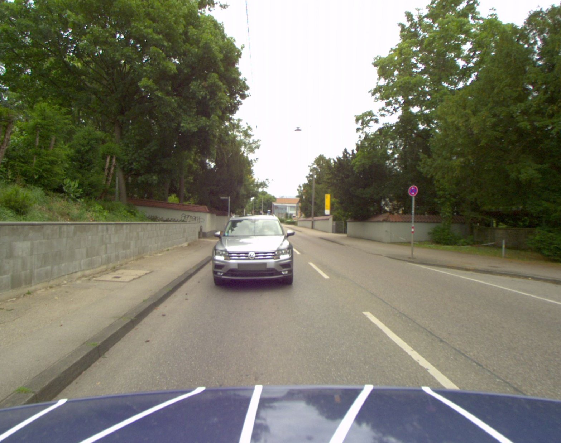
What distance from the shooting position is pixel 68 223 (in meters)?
8.83

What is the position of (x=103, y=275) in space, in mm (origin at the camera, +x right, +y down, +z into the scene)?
(-4482, 1347, 7885)

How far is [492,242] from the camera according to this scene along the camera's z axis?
854 inches

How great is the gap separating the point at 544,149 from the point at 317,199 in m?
44.8

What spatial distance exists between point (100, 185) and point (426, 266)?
12.5m

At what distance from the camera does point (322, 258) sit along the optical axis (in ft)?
44.3

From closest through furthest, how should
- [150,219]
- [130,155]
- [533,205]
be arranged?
1. [533,205]
2. [130,155]
3. [150,219]

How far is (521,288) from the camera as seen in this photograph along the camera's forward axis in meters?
8.94

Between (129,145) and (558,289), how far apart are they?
1923 centimetres

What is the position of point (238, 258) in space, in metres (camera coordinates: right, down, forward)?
(-0.92, 0.77, 6.76)

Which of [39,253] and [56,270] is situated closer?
[39,253]

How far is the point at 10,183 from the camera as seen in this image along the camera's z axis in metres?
8.32

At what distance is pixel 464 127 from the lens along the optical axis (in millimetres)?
12745

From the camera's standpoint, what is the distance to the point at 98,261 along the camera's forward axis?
765cm

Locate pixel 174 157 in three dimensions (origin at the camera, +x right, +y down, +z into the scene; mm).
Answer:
(-6267, -3711, 18670)

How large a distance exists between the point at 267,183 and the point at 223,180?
14.1m

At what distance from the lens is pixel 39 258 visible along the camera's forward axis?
18.1 feet

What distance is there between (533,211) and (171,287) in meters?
14.2

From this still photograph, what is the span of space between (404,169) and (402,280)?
20865 millimetres

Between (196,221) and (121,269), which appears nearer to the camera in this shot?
(121,269)

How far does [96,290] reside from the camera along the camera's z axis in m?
6.39

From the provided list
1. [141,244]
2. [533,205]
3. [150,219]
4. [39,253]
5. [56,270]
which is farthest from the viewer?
[150,219]

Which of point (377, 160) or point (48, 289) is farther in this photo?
point (377, 160)
